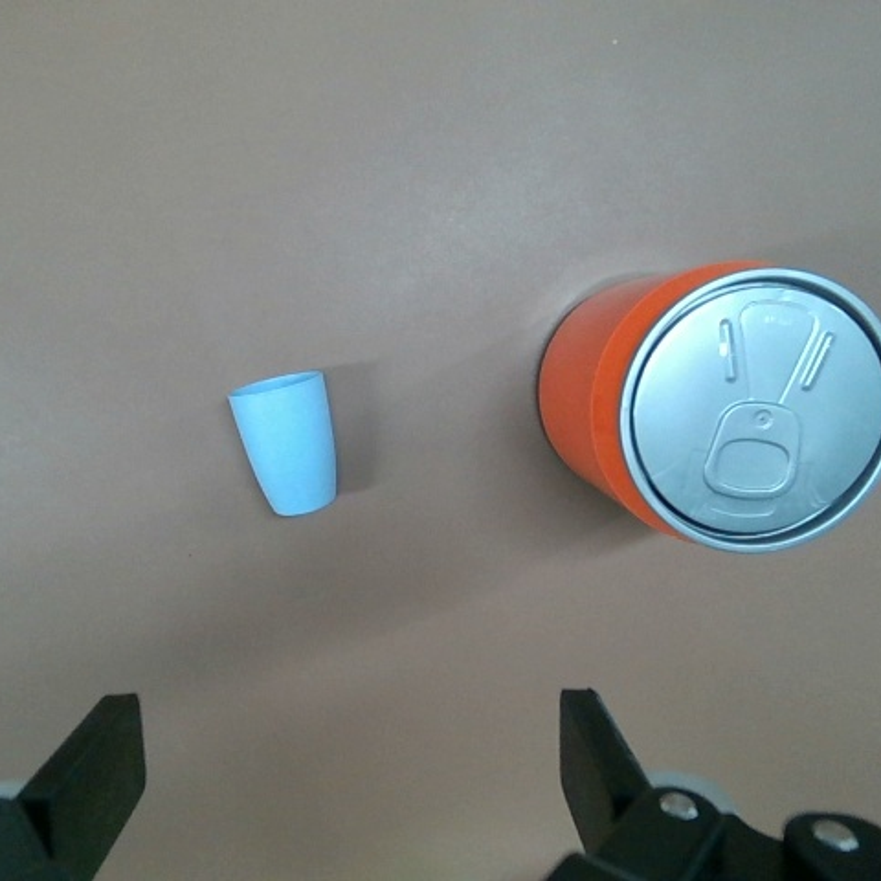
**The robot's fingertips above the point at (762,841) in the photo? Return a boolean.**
True.

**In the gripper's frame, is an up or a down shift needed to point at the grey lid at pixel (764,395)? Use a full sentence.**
To aim directly at the grey lid at pixel (764,395), the end effector must shift, in its own frame, up.

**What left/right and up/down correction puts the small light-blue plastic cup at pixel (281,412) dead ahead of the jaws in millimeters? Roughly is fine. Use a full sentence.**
Lining the jaws up with the small light-blue plastic cup at pixel (281,412) requires a translation of 74 millimeters left and 40 millimeters up.

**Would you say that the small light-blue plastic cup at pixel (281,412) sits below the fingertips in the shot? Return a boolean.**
False.

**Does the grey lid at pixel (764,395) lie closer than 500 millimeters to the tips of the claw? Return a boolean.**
true

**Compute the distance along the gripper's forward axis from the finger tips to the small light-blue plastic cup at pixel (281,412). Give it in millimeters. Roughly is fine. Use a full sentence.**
For the fingertips to be even with the small light-blue plastic cup at pixel (281,412), the arm must advance 380 millimeters.

